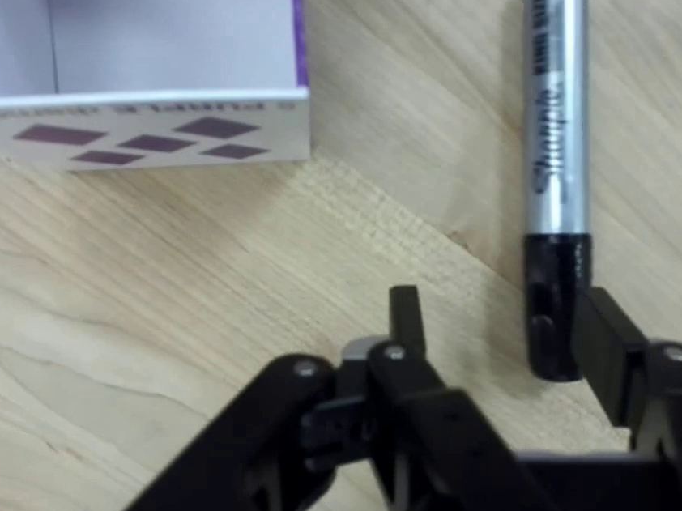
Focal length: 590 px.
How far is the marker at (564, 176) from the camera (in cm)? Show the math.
Physical size ≈ 2.0 cm
Edge pixels: (526, 176), (588, 176)
Size in the image = 588 - 526 = 62 px
Depth = focal length * physical size / size in the image = 590 * 2.0 / 62 = 19.0 cm
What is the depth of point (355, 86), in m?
0.203
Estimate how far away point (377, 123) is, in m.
0.204
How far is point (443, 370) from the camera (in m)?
0.208
